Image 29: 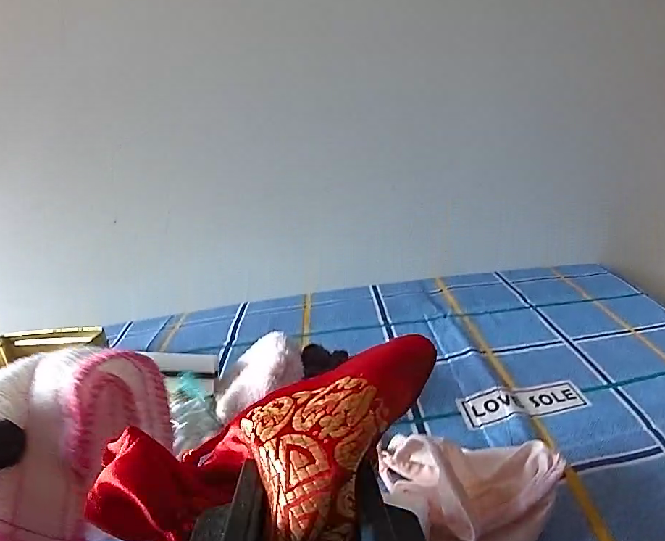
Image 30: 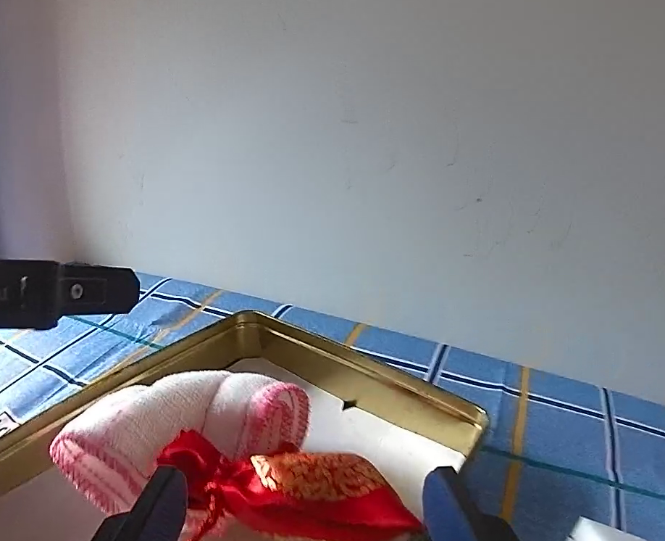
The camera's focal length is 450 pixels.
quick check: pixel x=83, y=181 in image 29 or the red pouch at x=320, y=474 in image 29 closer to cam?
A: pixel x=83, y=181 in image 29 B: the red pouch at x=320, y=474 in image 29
B
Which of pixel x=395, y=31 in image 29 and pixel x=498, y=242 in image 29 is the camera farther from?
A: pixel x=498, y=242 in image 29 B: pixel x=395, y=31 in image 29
A
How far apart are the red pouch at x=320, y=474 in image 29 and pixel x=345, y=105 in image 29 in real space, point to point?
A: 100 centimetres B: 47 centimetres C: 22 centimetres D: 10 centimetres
B
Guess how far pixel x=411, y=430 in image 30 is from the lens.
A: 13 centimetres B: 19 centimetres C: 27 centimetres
C
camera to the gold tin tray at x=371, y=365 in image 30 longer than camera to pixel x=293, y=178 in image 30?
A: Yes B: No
B
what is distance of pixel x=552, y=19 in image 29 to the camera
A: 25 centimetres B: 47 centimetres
B
